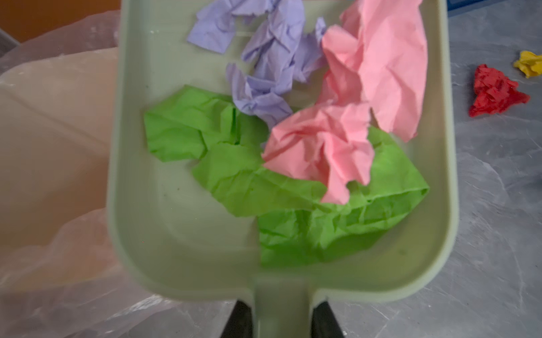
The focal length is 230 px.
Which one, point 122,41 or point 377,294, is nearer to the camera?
point 377,294

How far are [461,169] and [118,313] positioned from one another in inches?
20.55

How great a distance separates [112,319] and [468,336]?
1.480ft

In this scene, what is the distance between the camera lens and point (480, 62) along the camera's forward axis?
45.1 centimetres

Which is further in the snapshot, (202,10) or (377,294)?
(202,10)

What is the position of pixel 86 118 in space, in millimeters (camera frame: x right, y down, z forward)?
(-236, -62, 301)

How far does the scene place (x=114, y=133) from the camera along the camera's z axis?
0.295 ft

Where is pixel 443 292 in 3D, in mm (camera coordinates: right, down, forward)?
(268, 179, 342)

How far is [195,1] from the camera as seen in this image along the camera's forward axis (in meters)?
0.106

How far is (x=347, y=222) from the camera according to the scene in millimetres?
87

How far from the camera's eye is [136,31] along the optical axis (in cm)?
10.5

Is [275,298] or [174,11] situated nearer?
[275,298]

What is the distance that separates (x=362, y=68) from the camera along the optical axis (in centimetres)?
8.6

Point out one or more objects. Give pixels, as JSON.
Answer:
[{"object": "dustpan", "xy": [176, 237]}]

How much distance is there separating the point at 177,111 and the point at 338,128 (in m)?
0.072

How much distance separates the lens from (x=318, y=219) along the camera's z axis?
3.45 inches

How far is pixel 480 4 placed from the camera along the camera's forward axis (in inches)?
19.60

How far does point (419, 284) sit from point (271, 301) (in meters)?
0.049
